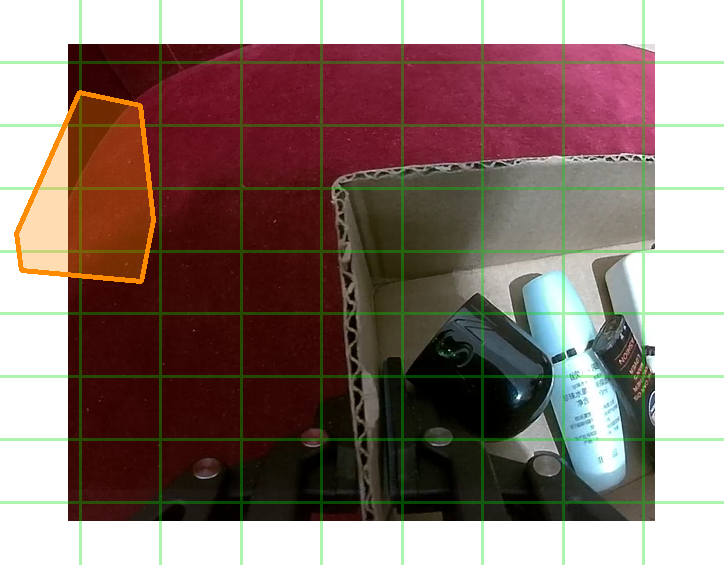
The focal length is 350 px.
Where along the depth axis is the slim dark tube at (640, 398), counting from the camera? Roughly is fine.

90 millimeters.

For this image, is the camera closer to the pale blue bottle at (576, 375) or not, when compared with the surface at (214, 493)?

No.

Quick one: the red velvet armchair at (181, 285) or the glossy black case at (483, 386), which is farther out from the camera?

The red velvet armchair.

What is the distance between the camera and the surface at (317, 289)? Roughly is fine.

150 millimeters.

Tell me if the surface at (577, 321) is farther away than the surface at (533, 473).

Yes.

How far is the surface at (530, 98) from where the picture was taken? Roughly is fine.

183 millimeters.

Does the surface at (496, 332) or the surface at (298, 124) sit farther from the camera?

The surface at (298, 124).

